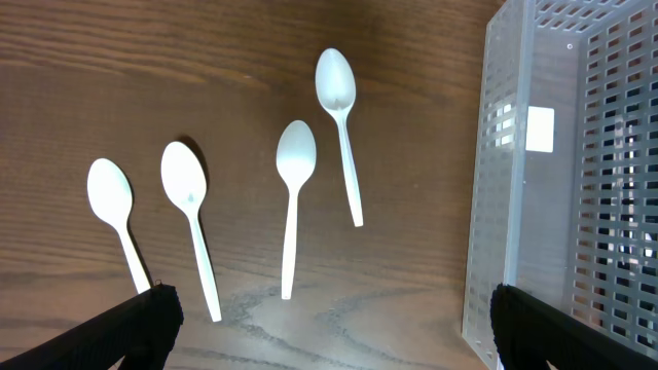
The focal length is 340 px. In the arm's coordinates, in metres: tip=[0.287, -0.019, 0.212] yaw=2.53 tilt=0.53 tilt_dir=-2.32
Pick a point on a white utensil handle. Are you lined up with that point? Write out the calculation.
White utensil handle: at (207, 273)
Spot straight below the gripper: (311, 236)
Gap right in the picture ~ -0.096 m
Gap up in the picture ~ -0.036 m
Picture right, in the arm's axes = (cos(yaw), sin(yaw)) = (cos(2.53), sin(2.53)) = (-0.819, 0.574)
Picture up, in the arm's axes = (-sin(yaw), cos(yaw)) = (-0.574, -0.819)
Move = gap right * picture right + gap up * picture up = -0.096 * (-0.819, 0.574) + (-0.036) * (-0.574, -0.819) = (0.099, -0.026) m
Goal = tip + move = (0.287, -0.019) + (0.099, -0.026) = (0.386, -0.045) m
Length of the move = sqrt(0.099**2 + (-0.026)**2) = 0.102 m
Lined up (within 0.02 m)? 0.102 >= 0.02, so no
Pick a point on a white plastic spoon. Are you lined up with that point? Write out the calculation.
White plastic spoon: at (183, 179)
Spot straight below the gripper: (311, 236)
Gap right in the picture ~ -0.118 m
Gap up in the picture ~ 0.052 m
Picture right, in the arm's axes = (cos(yaw), sin(yaw)) = (cos(2.53), sin(2.53)) = (-0.819, 0.574)
Picture up, in the arm's axes = (-sin(yaw), cos(yaw)) = (-0.574, -0.819)
Move = gap right * picture right + gap up * picture up = -0.118 * (-0.819, 0.574) + 0.052 * (-0.574, -0.819) = (0.067, -0.110) m
Goal = tip + move = (0.287, -0.019) + (0.067, -0.110) = (0.354, -0.129) m
Length of the move = sqrt(0.067**2 + (-0.110)**2) = 0.129 m
Lined up (within 0.02 m)? 0.129 >= 0.02, so no
